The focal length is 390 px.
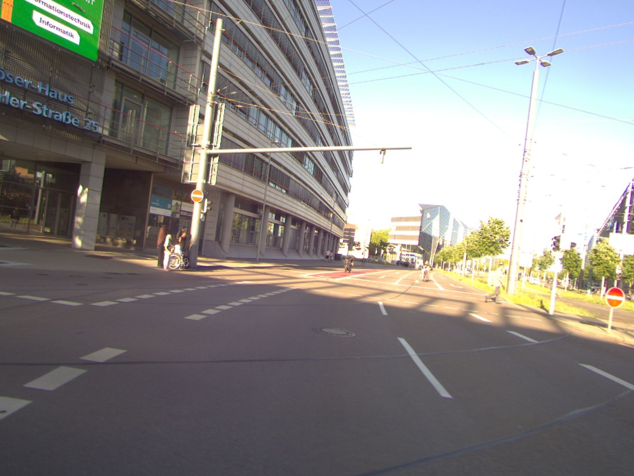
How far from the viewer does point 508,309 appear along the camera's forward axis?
51.2 ft

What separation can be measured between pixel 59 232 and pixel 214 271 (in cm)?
1149

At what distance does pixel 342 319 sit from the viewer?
8.20 metres

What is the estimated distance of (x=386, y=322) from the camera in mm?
8606

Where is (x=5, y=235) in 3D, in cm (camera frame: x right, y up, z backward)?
(-1296, 8, -1580)

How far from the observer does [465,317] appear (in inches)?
456

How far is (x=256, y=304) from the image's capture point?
8.51m

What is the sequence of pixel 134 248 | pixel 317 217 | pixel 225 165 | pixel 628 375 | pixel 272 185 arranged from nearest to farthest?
pixel 628 375, pixel 134 248, pixel 225 165, pixel 272 185, pixel 317 217

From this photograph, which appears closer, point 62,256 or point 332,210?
point 62,256

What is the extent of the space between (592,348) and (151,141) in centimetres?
2165

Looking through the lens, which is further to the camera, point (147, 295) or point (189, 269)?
point (189, 269)

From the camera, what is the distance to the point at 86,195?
17328 mm

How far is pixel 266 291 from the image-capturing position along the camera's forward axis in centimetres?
1132

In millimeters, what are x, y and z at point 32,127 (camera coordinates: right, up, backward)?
(-11391, 4234, -15366)

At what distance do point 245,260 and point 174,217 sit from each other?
5.00 meters

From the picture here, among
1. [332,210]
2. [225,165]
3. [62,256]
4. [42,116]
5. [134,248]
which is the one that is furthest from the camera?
[332,210]

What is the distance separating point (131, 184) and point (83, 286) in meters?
15.9

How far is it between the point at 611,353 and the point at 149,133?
22103 millimetres

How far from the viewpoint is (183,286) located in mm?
10023

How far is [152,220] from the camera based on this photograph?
21920mm

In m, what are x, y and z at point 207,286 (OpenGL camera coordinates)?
(-3.03, -1.29, -10.59)

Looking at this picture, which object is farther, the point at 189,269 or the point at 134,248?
the point at 134,248

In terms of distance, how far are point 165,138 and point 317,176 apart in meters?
25.2
